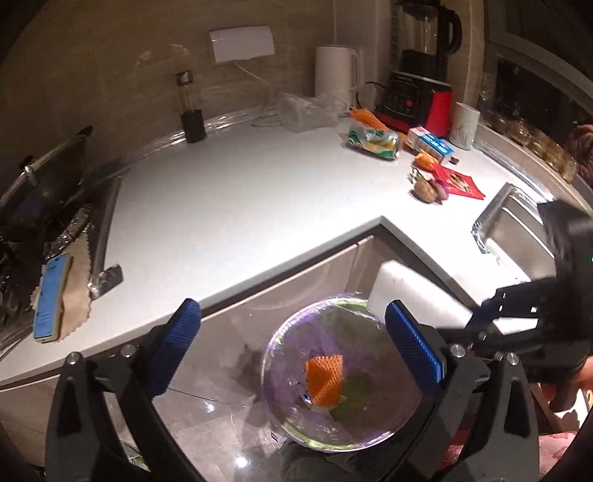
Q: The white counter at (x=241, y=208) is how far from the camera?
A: Maybe 34.1 cm.
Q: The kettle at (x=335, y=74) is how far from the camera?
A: Maybe 56.6 cm.
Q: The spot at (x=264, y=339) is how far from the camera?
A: Maybe 40.0 cm.
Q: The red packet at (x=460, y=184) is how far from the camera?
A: Maybe 36.9 cm.
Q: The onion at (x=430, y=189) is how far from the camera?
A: Maybe 31.6 cm.
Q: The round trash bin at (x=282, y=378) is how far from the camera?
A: Maybe 32.6 cm.
